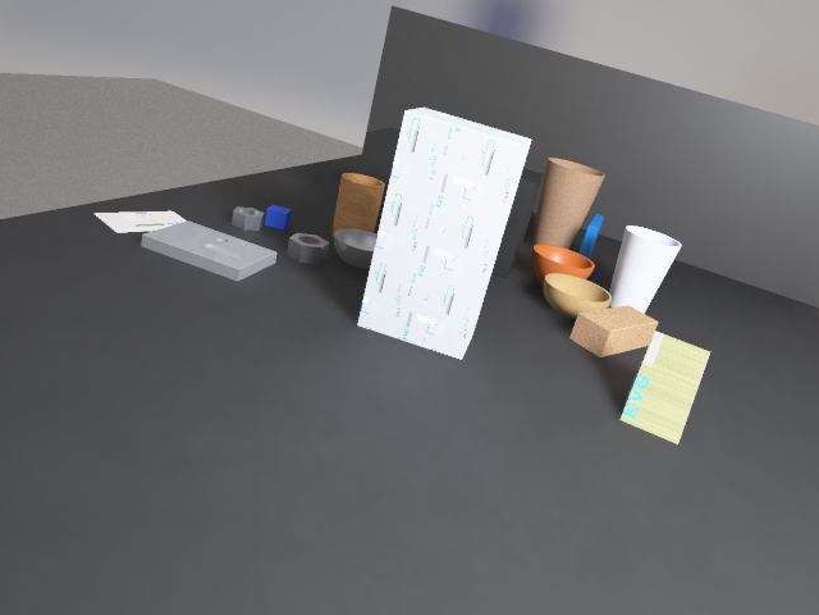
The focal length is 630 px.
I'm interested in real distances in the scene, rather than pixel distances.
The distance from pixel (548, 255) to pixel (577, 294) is 96 millimeters.
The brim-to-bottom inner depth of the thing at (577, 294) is 30 millimeters.
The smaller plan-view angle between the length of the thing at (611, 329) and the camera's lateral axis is 38°.
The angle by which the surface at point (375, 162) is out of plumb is 0°.
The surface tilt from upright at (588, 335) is 0°.
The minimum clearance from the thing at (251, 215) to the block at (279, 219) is 6 millimeters.
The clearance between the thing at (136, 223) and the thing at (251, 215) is 46 millimeters.
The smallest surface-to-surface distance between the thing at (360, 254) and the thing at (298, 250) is 8 millimeters.
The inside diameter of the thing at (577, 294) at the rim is 77 millimeters.
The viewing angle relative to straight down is 67°.
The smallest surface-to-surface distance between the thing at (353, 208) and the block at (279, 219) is 52 millimeters.
